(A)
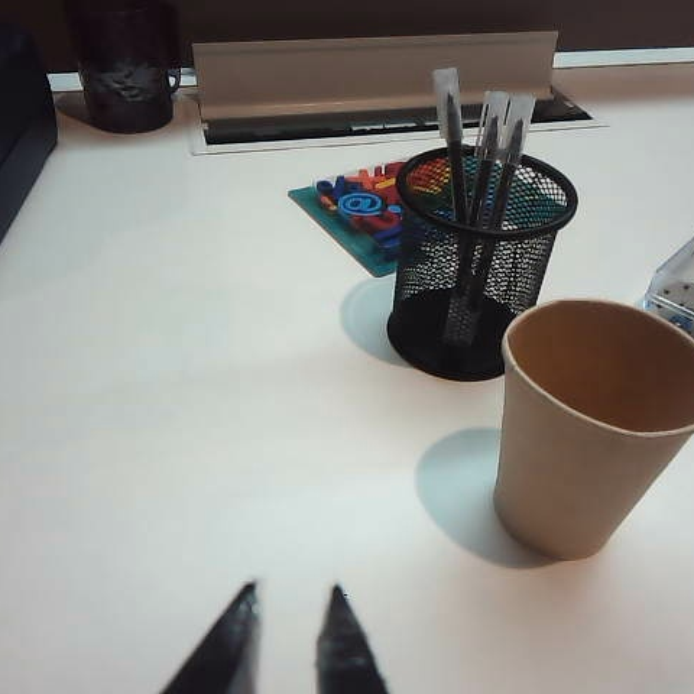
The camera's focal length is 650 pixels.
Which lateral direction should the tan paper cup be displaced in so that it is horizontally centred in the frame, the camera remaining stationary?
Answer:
left
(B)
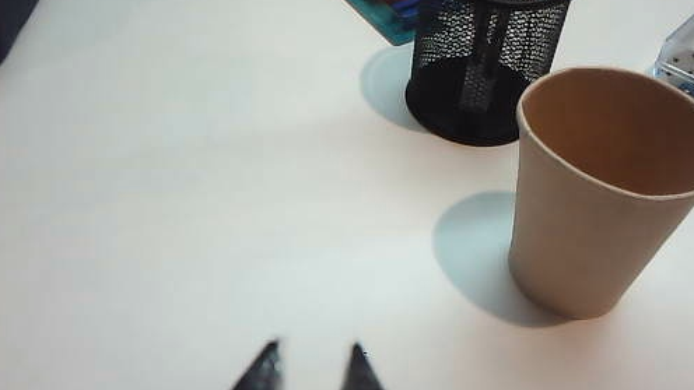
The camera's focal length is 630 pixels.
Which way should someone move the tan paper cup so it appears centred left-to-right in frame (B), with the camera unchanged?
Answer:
left
